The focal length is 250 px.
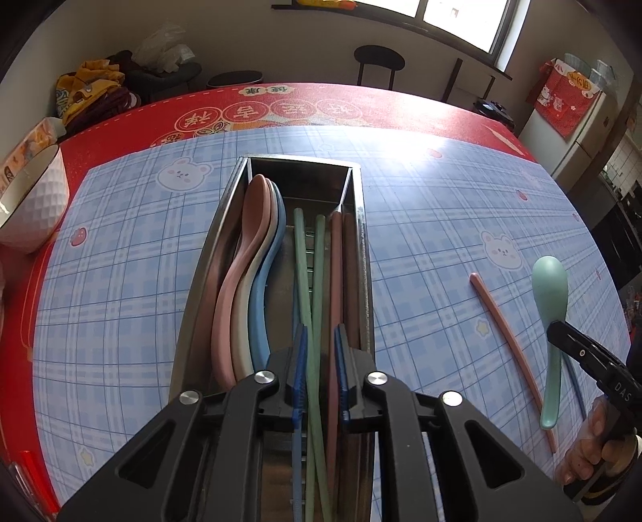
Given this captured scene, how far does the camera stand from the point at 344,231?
0.185m

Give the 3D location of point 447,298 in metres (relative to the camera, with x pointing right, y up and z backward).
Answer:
(0.104, -0.026, -0.180)

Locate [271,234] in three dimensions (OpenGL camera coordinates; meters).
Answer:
(-0.030, 0.021, -0.156)

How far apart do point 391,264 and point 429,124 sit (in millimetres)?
342

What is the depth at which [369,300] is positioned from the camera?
5.06 inches

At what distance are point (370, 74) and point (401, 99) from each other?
78.1cm

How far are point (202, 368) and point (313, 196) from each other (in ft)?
0.531

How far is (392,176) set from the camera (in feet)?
0.823

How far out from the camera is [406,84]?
102.5cm

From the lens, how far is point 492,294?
18.8cm

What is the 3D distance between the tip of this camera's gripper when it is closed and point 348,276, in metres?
0.044

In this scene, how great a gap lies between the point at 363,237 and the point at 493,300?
139 mm

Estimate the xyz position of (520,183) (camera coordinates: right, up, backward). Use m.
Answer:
(0.371, 0.154, -0.322)

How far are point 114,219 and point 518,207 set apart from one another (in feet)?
1.690

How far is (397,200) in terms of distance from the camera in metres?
0.231

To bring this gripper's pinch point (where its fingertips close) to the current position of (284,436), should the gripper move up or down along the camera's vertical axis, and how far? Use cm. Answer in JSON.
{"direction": "down", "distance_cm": 6.4}

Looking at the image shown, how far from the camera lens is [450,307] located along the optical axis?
0.578ft

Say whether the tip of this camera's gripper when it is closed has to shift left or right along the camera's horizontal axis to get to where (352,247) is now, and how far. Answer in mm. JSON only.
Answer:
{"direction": "right", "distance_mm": 21}

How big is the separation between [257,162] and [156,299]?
0.131 metres

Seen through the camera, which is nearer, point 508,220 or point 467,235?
point 467,235

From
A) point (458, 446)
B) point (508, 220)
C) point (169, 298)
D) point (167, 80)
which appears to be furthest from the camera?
point (167, 80)

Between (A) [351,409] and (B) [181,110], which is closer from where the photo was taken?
(A) [351,409]

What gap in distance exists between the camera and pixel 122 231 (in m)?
0.175

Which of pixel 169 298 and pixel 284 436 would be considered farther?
pixel 169 298

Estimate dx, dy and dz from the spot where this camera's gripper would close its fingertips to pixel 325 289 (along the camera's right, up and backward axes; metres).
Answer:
(0.005, 0.019, -0.039)

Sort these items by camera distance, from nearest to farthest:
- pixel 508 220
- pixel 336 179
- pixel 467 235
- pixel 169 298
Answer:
pixel 169 298 < pixel 336 179 < pixel 467 235 < pixel 508 220

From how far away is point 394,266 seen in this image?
19.0 centimetres
